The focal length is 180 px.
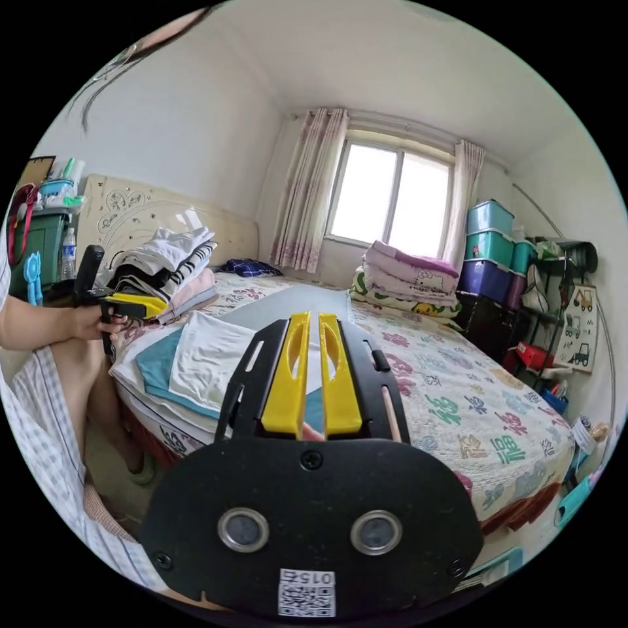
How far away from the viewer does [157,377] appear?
0.309 meters

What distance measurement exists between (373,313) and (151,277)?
1.379 meters

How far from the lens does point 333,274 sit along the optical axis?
2533mm

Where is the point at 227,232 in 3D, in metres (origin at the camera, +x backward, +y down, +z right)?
(-2.014, -1.069, -1.058)

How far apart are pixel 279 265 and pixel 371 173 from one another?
210.9cm

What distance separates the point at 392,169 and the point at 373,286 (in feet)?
7.500

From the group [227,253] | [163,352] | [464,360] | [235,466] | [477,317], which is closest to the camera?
[235,466]

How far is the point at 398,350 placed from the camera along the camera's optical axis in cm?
81.8

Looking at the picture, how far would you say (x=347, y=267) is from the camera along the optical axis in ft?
8.101

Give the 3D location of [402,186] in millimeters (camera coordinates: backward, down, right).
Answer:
(-2272, -2090, 1424)

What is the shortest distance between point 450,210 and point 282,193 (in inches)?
101.36

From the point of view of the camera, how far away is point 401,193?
2310 mm

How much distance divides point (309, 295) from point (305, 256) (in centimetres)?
108.4

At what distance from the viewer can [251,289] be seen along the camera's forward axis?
4.413 feet

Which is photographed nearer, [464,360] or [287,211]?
[464,360]

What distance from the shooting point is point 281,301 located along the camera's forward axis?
113.0 cm

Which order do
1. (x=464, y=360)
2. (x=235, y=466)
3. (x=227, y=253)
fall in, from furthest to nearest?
1. (x=227, y=253)
2. (x=464, y=360)
3. (x=235, y=466)

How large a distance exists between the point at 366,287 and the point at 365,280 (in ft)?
0.272

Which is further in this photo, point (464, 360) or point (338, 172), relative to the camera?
point (338, 172)

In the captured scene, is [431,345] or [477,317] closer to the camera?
[431,345]

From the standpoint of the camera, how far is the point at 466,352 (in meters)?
0.961

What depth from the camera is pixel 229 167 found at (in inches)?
66.03

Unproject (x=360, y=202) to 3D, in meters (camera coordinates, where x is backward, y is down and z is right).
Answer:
(-2.477, -1.793, 0.746)
